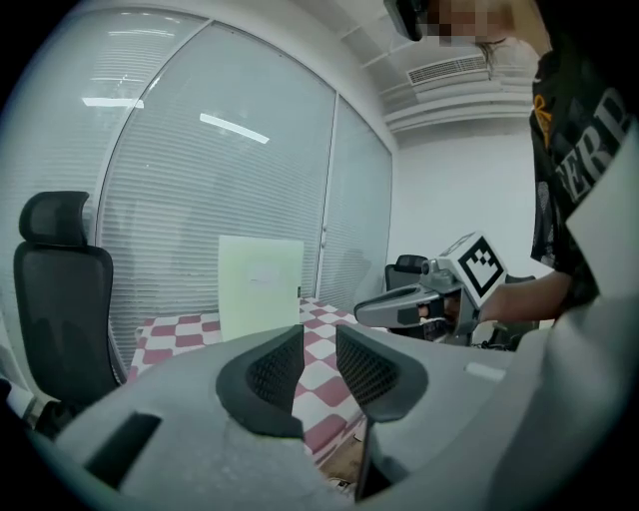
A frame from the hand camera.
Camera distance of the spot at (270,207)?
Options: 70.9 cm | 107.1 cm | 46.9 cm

70.9 cm

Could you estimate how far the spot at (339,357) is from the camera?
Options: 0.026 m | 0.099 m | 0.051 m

0.099 m

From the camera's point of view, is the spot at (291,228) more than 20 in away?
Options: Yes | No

Yes

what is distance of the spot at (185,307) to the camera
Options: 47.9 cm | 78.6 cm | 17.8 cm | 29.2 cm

47.9 cm

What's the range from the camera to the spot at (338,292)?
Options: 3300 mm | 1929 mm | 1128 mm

1128 mm

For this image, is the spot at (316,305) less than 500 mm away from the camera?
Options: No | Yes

No

